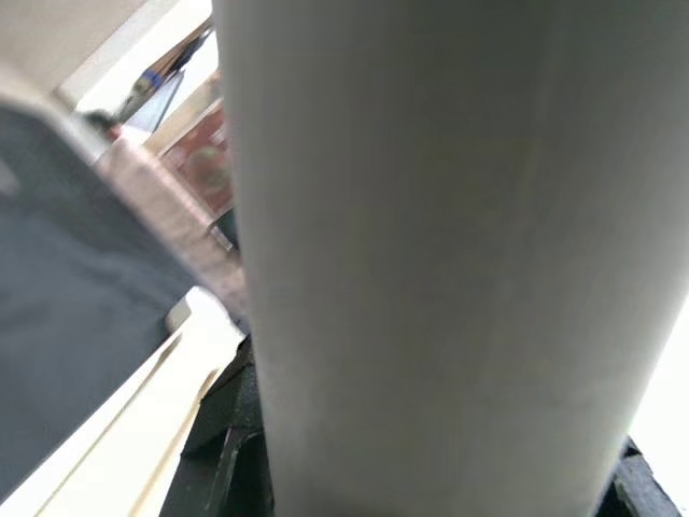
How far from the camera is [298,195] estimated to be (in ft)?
0.151

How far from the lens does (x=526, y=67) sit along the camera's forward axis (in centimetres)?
3.5

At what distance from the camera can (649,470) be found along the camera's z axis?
63 mm

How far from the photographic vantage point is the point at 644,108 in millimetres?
38

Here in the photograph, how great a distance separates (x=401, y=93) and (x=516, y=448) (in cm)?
4.3

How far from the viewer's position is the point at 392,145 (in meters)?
0.040

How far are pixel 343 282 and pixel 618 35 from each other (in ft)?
0.106

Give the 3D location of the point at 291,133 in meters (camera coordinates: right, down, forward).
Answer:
(-0.005, -0.012, 0.044)

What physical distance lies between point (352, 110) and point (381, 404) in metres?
0.032

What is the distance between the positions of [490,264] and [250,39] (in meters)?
0.032

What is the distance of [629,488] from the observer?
61 millimetres

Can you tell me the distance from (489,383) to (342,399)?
1.7 centimetres

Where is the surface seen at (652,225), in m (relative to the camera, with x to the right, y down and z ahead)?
(0.030, -0.003, 0.042)

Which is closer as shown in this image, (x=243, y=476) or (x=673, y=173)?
(x=673, y=173)

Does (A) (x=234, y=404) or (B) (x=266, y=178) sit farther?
(A) (x=234, y=404)

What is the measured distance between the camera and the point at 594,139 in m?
0.038

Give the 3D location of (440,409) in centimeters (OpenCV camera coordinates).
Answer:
(1.1, 1.7, 4.9)

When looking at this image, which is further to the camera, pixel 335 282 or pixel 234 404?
pixel 234 404

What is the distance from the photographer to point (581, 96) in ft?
0.119

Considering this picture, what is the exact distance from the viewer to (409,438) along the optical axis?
0.052 metres
